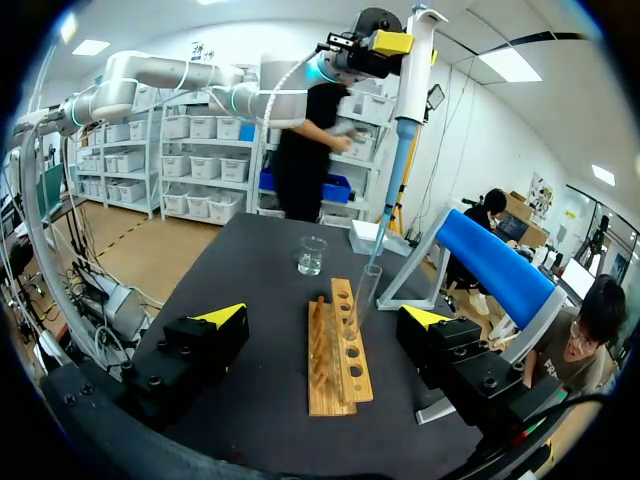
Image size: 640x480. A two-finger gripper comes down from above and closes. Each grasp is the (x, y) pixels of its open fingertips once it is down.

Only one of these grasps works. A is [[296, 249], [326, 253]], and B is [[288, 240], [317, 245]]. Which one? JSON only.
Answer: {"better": "A", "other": "slips"}

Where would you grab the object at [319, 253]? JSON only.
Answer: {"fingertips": [[294, 250], [328, 256]]}

